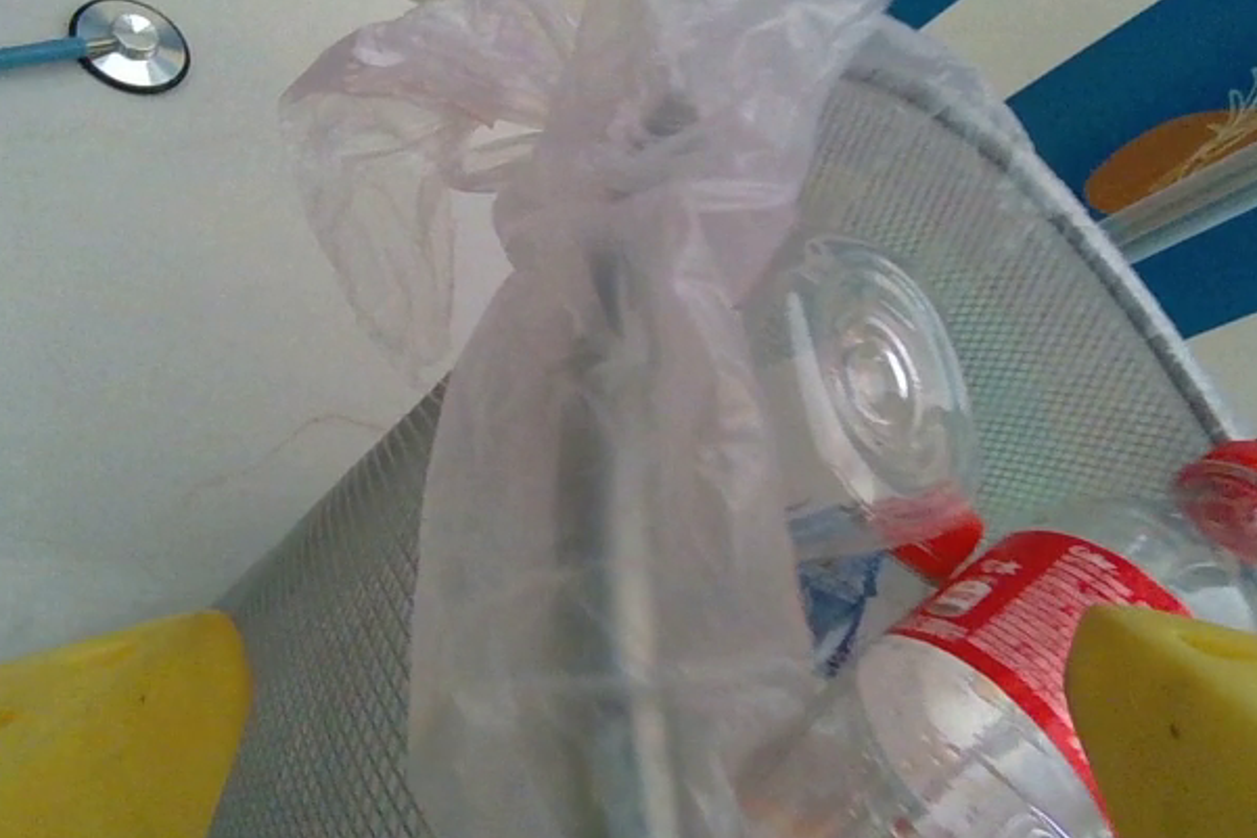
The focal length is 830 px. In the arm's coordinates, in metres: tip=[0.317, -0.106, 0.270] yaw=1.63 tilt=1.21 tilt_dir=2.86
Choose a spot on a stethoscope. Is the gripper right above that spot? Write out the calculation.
Stethoscope: at (124, 42)
Where the gripper would land: (100, 831)
Gap right in the picture: about -0.098 m (measured in the arm's xy plane; from this camera angle, the point appears right of the landing spot)
Gap up in the picture: about 0.289 m
Picture right, in the arm's axes = (cos(yaw), sin(yaw)) = (cos(1.63), sin(1.63)) = (-0.059, 0.998)
Picture up, in the arm's axes = (-sin(yaw), cos(yaw)) = (-0.998, -0.059)
Move = gap right * picture right + gap up * picture up = -0.098 * (-0.059, 0.998) + 0.289 * (-0.998, -0.059) = (-0.283, -0.115) m
New position = tip + move = (0.317, -0.106) + (-0.283, -0.115) = (0.034, -0.221) m
Distance to move = sqrt((-0.283)^2 + (-0.115)^2) = 0.305 m
Lined up (within 0.02 m)? 0.305 >= 0.02, so no
